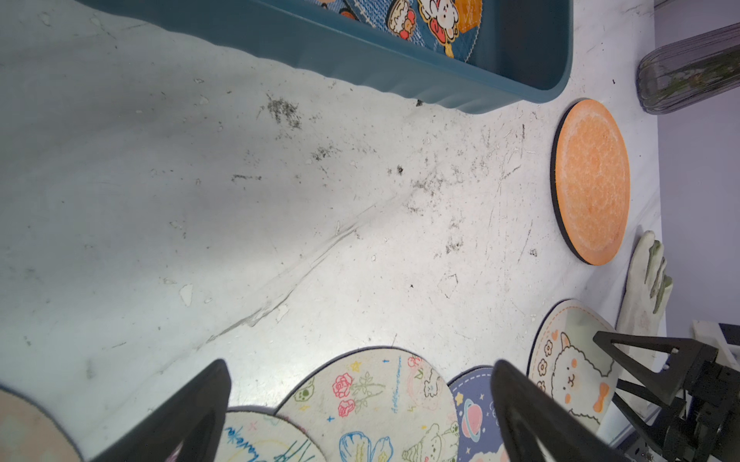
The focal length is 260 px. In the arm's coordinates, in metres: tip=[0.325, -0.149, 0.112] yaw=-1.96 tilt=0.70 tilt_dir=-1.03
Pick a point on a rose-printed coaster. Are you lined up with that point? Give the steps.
Rose-printed coaster: at (374, 408)
Spot straight below the gripper: (305, 317)
Gap right in the image ≈ 0.054 m
Gap up in the image ≈ -0.070 m
Image right, in the arm's axes = (cos(yaw), sin(yaw)) = (cos(-1.96), sin(-1.96)) = (-0.379, -0.925)
Image up, in the arm's axes = (-sin(yaw), cos(yaw)) = (0.925, -0.379)
Move = gap right * image right + gap up * image up = 0.054 * (-0.379, -0.925) + (-0.070) * (0.925, -0.379) = (-0.085, -0.023) m
New position = tip + move = (0.325, -0.149) + (-0.085, -0.023) = (0.240, -0.172) m
Distance to move = sqrt((-0.085)^2 + (-0.023)^2) = 0.088 m
Lined up (within 0.02 m)? 0.088 >= 0.02, so no
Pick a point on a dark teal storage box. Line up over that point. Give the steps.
Dark teal storage box: at (517, 66)
Spot straight below the gripper: (305, 317)
Gap right in the image ≈ 0.182 m
Gap up in the image ≈ 0.200 m
Image right, in the arm's axes = (cos(yaw), sin(yaw)) = (cos(-1.96), sin(-1.96)) = (-0.379, -0.925)
Image up, in the arm's axes = (-sin(yaw), cos(yaw)) = (0.925, -0.379)
Move = gap right * image right + gap up * image up = 0.182 * (-0.379, -0.925) + 0.200 * (0.925, -0.379) = (0.116, -0.244) m
New position = tip + move = (0.325, -0.149) + (0.116, -0.244) = (0.441, -0.393) m
Distance to move = sqrt(0.116^2 + (-0.244)^2) = 0.270 m
Lined up before moving (within 0.02 m)? 0.270 >= 0.02, so no
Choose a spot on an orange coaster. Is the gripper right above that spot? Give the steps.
Orange coaster: at (589, 149)
Spot straight below the gripper: (305, 317)
Gap right in the image ≈ 0.386 m
Gap up in the image ≈ 0.170 m
Image right, in the arm's axes = (cos(yaw), sin(yaw)) = (cos(-1.96), sin(-1.96)) = (-0.379, -0.925)
Image up, in the arm's axes = (-sin(yaw), cos(yaw)) = (0.925, -0.379)
Move = gap right * image right + gap up * image up = 0.386 * (-0.379, -0.925) + 0.170 * (0.925, -0.379) = (0.011, -0.421) m
New position = tip + move = (0.325, -0.149) + (0.011, -0.421) = (0.336, -0.570) m
Distance to move = sqrt(0.011^2 + (-0.421)^2) = 0.421 m
Lined up (within 0.02 m)? 0.421 >= 0.02, so no
